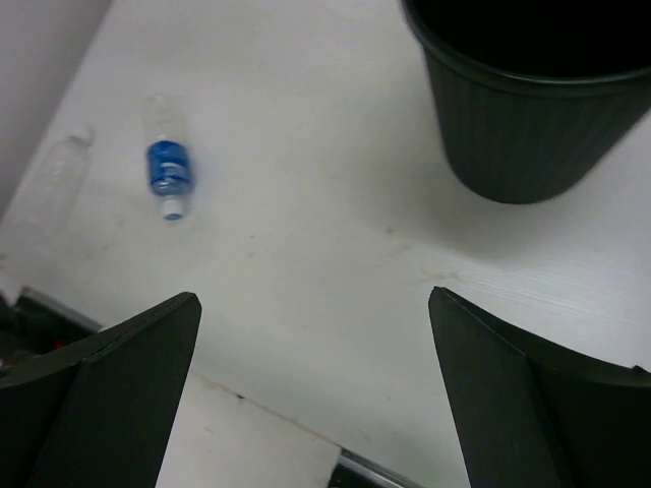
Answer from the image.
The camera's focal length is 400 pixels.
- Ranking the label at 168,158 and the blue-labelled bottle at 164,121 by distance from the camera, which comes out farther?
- The blue-labelled bottle.
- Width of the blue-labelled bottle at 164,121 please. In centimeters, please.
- 6.0 cm.
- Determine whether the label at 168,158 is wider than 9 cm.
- No.
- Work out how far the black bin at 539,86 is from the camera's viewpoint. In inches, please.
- 9.4 in.
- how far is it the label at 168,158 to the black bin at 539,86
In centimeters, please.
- 51.0 cm.
